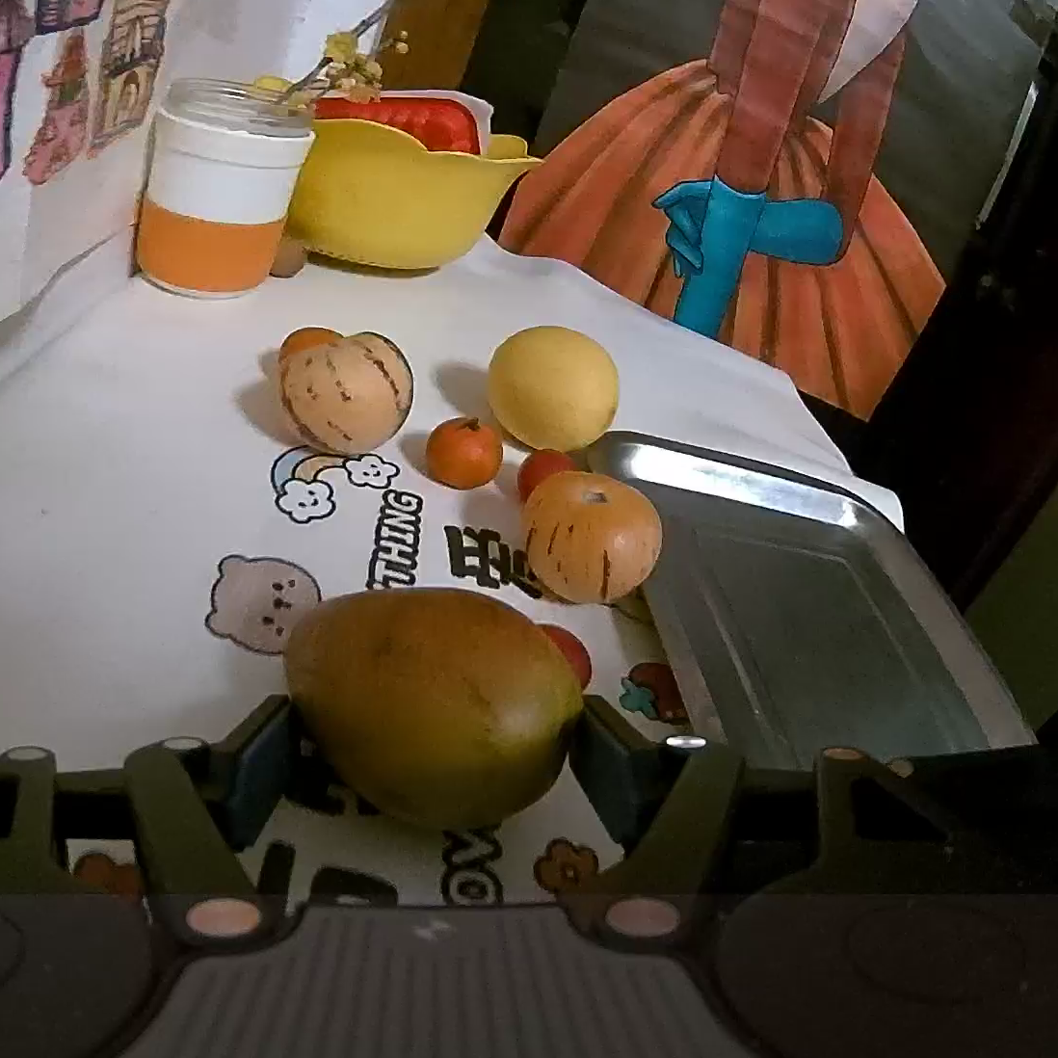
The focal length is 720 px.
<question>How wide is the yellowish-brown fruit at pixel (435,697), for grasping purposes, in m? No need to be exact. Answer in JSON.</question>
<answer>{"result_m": 0.06}</answer>
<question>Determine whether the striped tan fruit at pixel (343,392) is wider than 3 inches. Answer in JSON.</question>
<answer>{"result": false}</answer>
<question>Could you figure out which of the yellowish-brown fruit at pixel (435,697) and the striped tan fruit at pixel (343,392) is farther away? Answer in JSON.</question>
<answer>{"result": "striped tan fruit"}</answer>
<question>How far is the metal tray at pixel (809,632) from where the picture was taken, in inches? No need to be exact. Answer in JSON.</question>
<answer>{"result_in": 11}</answer>
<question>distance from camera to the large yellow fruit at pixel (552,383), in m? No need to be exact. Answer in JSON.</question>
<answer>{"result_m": 0.29}</answer>
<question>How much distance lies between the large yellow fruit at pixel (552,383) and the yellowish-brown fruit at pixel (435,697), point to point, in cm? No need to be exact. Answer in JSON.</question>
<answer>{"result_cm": 19}</answer>
